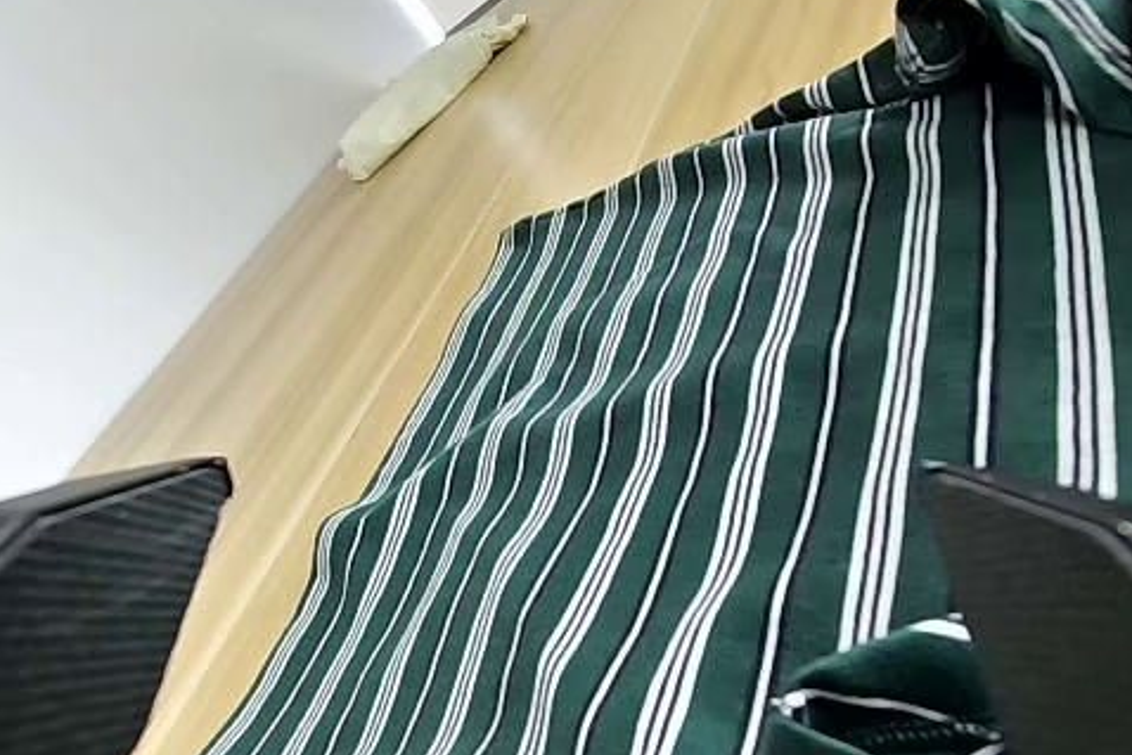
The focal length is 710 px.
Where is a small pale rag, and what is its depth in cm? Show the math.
Position in the image: (427, 86)
Opposite edges: (341, 167), (499, 20)
Apparent span = √((499 − 341)² + (167 − 20)²) = 216 px
Physical span ≈ 20.3 cm
Depth = focal length × physical span / apparent span = 710 × 20.3 / 216 = 66.7 cm
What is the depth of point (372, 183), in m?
0.648
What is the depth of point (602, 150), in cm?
38.7
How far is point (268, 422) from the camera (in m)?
0.425
